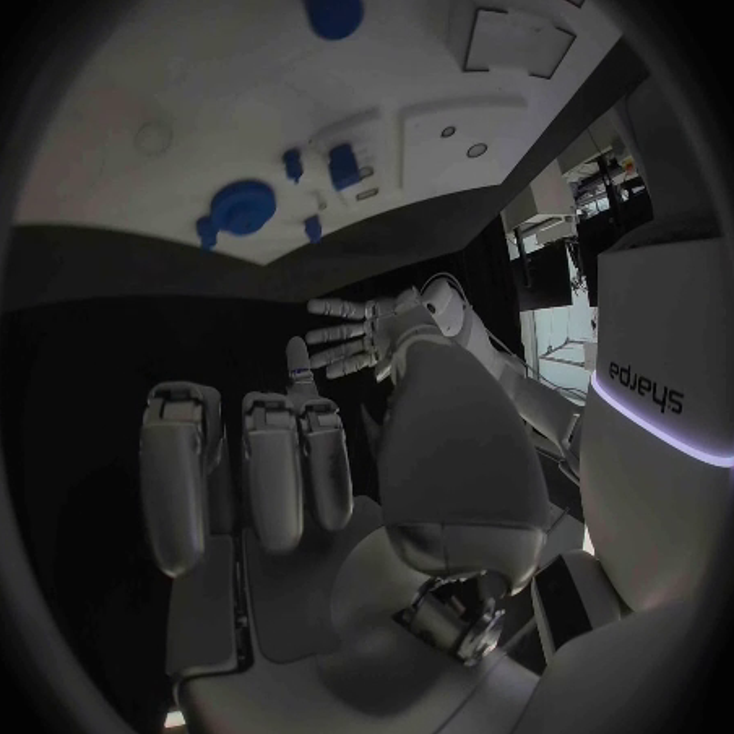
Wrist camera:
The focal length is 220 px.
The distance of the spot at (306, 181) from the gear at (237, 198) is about 6 centimetres.
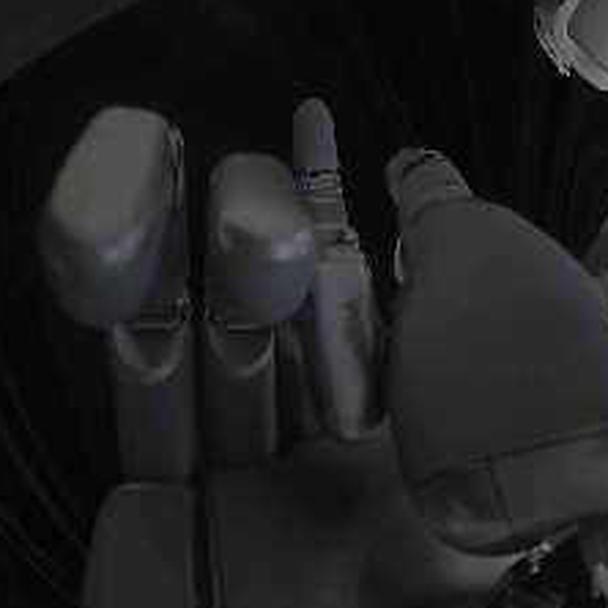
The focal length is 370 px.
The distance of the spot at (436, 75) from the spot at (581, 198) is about 71 centimetres.
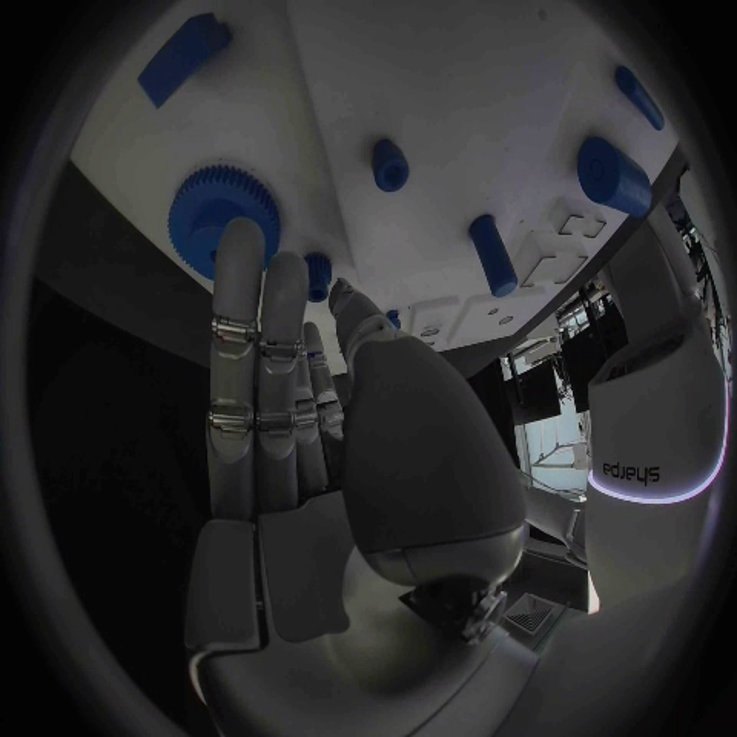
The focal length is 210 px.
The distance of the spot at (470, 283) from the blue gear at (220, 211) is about 20 centimetres.
